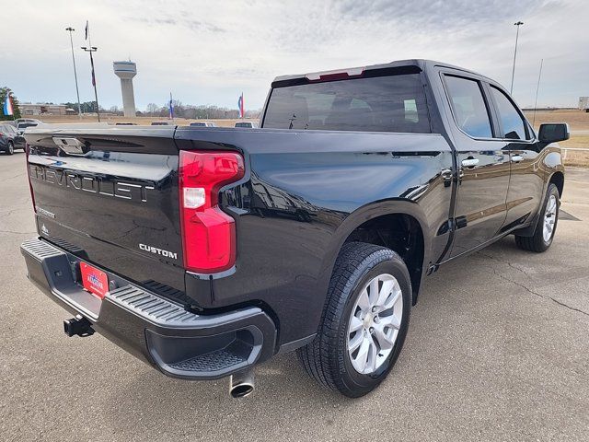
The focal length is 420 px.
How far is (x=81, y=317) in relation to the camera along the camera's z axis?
215cm

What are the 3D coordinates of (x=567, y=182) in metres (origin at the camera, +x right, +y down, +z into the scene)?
(7.31, -1.02, 11.29)

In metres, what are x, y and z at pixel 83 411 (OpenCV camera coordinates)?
(-1.13, 1.02, 2.26)

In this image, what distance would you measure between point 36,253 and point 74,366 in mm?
776

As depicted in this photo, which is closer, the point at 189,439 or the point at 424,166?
the point at 189,439

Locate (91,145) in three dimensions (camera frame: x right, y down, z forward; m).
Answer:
(-0.98, -0.37, 2.04)

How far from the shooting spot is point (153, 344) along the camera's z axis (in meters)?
1.69

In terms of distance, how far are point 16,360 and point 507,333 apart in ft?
11.2

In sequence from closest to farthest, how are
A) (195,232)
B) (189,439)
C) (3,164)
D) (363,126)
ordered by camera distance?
(195,232) < (189,439) < (363,126) < (3,164)

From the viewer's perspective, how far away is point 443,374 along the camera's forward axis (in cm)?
261

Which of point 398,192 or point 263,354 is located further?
point 398,192

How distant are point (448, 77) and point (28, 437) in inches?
135

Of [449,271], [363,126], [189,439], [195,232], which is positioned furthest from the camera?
[449,271]

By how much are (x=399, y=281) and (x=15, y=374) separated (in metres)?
2.42

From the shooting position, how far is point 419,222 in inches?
104

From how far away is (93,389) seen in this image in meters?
2.46

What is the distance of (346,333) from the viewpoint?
2.16 metres

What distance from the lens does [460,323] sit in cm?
329

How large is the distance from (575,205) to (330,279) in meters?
8.08

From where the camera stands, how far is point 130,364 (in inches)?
107

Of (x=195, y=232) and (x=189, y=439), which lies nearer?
(x=195, y=232)

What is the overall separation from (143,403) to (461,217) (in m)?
2.45

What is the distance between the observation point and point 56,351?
287 centimetres
